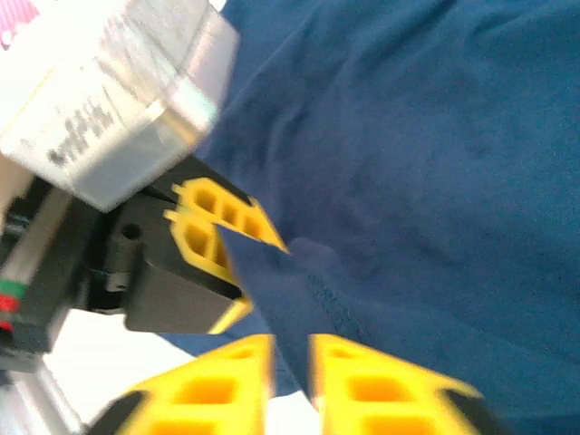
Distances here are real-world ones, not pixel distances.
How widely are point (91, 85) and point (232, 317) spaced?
0.322 ft

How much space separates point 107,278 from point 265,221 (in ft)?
0.229

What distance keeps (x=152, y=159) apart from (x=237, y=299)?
69 millimetres

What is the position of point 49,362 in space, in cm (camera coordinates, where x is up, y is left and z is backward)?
(-12.8, 21.1, -31.5)

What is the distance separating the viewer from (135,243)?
0.113m

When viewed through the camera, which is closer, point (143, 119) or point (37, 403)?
point (143, 119)

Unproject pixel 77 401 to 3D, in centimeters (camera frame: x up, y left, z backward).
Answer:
(-14.8, 16.9, -28.6)

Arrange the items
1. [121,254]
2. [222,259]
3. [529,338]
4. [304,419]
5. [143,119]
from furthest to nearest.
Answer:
1. [304,419]
2. [529,338]
3. [222,259]
4. [121,254]
5. [143,119]

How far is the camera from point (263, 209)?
0.829 feet

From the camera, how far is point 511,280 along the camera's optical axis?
0.579ft

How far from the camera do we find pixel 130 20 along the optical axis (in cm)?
6.4

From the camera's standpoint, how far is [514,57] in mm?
203

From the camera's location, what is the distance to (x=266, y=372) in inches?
3.13

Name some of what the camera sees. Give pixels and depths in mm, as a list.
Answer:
- t-shirt (435, 181): 207 mm

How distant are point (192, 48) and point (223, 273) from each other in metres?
0.079

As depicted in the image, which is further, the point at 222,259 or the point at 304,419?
the point at 304,419

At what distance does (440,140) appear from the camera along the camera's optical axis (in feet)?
0.696

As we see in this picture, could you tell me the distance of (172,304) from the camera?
127 millimetres
